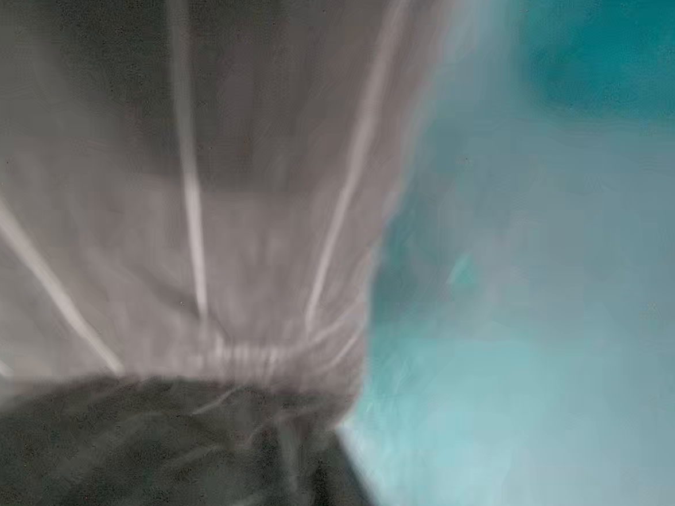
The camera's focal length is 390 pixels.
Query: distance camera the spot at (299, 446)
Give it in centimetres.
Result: 14.6 centimetres
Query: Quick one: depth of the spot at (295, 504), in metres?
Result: 0.074 metres
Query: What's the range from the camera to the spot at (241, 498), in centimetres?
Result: 13.5 centimetres
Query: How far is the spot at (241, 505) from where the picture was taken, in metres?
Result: 0.133 metres
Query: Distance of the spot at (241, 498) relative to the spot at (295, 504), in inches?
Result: 3.0 inches
